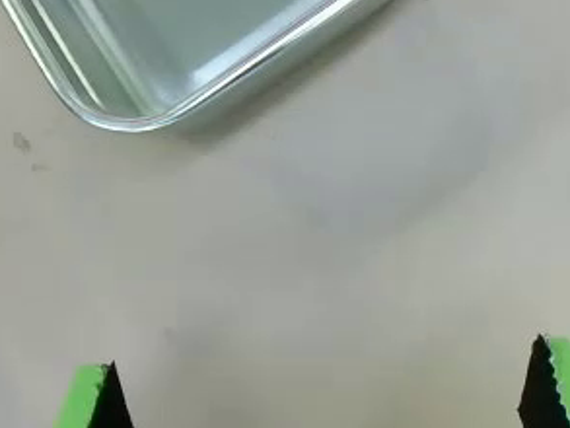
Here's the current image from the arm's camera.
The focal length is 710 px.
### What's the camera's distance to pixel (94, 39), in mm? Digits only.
244

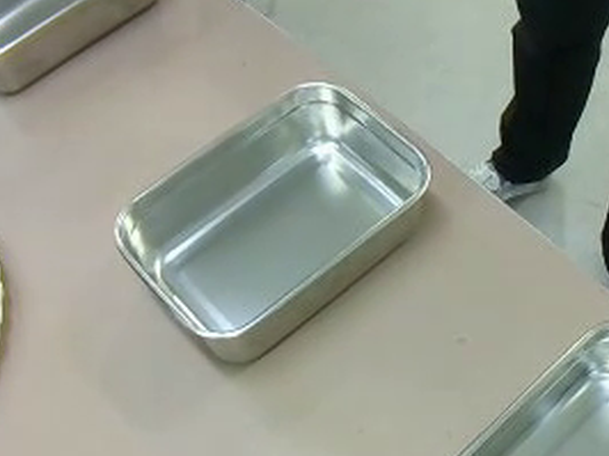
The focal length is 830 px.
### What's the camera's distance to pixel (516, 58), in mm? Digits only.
1296

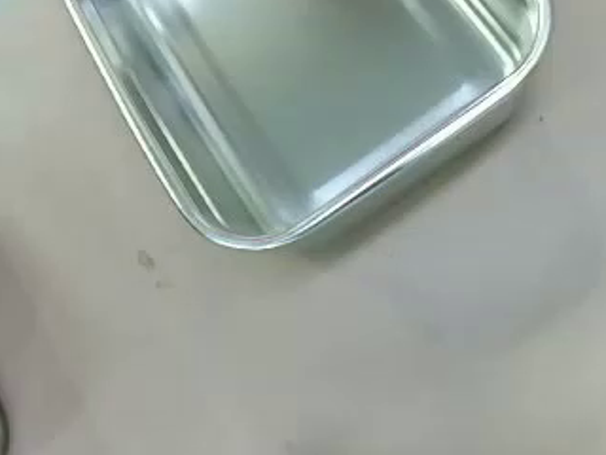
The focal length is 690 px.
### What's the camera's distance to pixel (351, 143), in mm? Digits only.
252

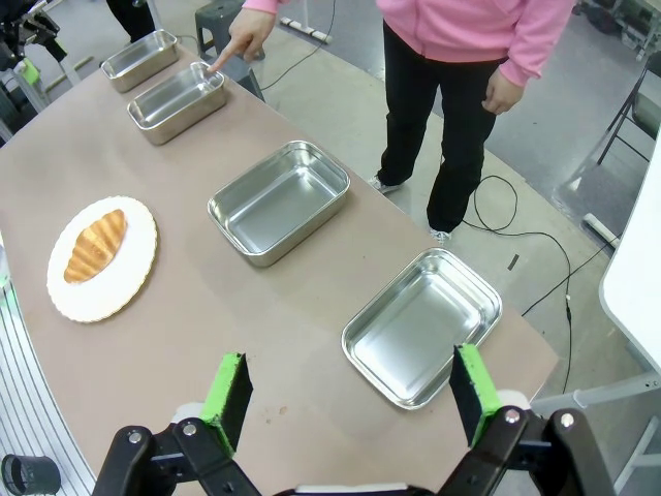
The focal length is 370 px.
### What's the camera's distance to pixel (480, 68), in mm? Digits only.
750

